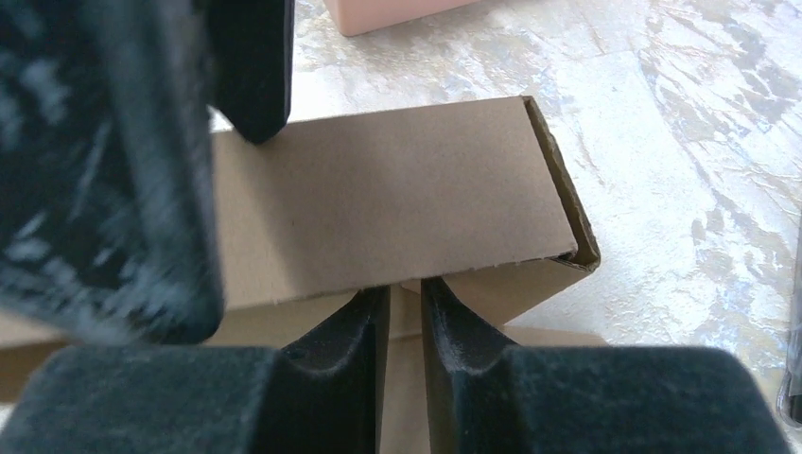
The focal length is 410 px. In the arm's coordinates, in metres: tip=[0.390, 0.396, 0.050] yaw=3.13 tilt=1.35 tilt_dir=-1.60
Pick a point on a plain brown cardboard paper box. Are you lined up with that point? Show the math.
Plain brown cardboard paper box: pixel (396, 196)
Spot straight below the gripper: (404, 275)
Gap right in the image ≈ -0.004 m
Gap up in the image ≈ 0.001 m
Image right, in the arm's axes = (cos(yaw), sin(yaw)) = (cos(3.13), sin(3.13)) = (-1.000, 0.012)
Image up, in the arm's axes = (-sin(yaw), cos(yaw)) = (-0.012, -1.000)
Move = gap right × image right + gap up × image up = -0.004 × (-1.000, 0.012) + 0.001 × (-0.012, -1.000) = (0.004, -0.001) m
New position = tip + move = (0.390, 0.396) + (0.004, -0.001) = (0.394, 0.395) m
Distance to move = √(0.004² + (-0.001)²) = 0.004 m
Lined up (within 0.02 m)? 0.004 < 0.02, so yes
